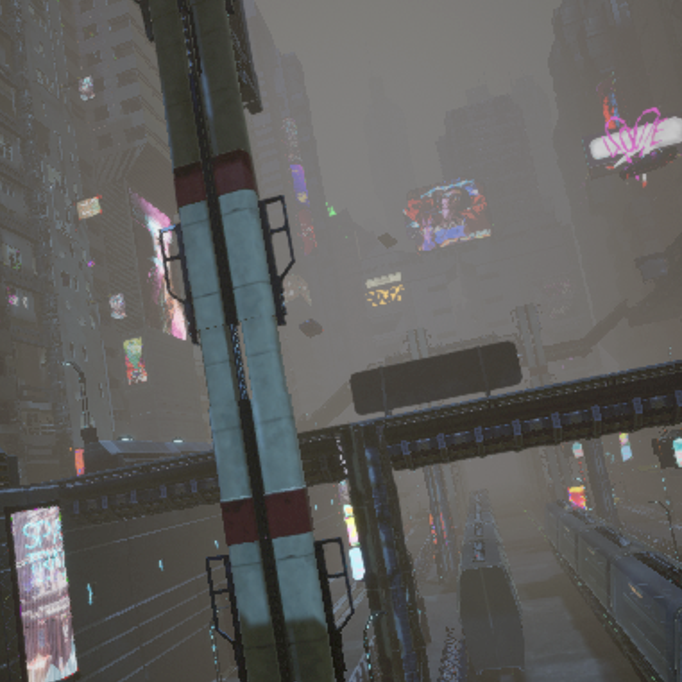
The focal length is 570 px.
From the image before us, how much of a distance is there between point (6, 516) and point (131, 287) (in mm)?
38811

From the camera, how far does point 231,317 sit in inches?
587

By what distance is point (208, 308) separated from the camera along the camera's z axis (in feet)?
50.0

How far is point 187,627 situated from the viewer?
29701 millimetres

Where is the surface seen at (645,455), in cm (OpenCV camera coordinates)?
(4191, 1614, 7669)

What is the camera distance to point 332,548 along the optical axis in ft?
195

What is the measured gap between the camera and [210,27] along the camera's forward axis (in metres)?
16.8

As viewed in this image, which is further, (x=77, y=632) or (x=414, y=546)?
(x=414, y=546)

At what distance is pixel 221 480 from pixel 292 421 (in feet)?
7.72

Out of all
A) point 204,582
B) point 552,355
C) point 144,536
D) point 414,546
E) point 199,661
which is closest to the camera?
point 144,536

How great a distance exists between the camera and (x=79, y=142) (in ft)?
191

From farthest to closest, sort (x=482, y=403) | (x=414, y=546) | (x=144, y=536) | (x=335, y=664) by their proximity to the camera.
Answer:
(x=414, y=546) → (x=144, y=536) → (x=482, y=403) → (x=335, y=664)

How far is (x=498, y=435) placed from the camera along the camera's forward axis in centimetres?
1996

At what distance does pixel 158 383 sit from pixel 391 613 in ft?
128

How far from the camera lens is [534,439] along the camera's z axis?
1992 centimetres

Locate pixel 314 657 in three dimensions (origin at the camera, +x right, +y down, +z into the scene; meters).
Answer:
(-0.64, 7.62, 12.90)

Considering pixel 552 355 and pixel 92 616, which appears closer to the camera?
pixel 92 616

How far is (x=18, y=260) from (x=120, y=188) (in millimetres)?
17509

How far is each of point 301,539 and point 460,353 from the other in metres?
15.0

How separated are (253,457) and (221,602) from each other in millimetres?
24461

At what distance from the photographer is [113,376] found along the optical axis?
5361 cm

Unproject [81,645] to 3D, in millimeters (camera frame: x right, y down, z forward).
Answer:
(-10578, 12491, 22213)

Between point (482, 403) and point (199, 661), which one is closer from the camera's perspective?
point (482, 403)
